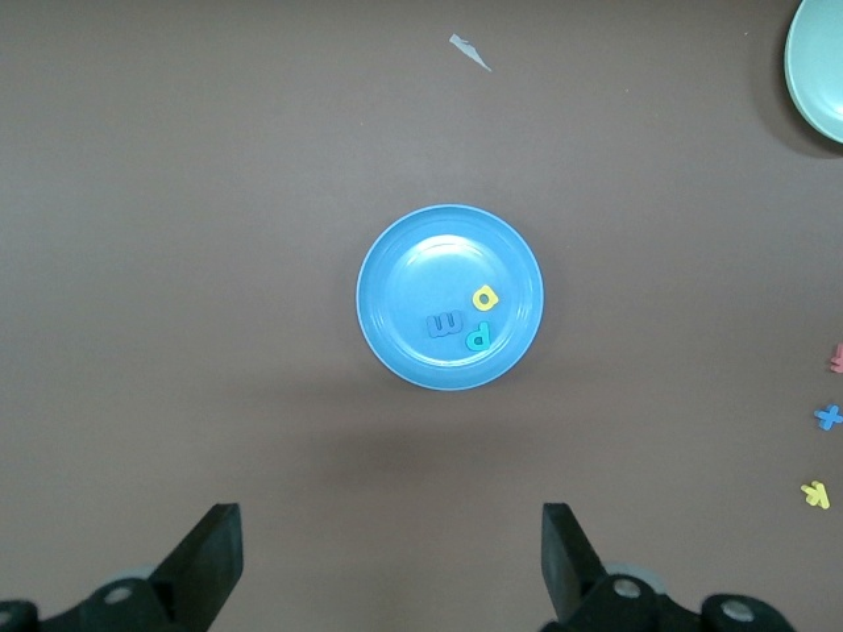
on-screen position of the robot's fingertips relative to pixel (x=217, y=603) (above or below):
Above.
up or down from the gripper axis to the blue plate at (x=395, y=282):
Up.
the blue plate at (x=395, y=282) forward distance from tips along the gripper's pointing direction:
39.6 centimeters.
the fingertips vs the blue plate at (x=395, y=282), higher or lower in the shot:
Lower.
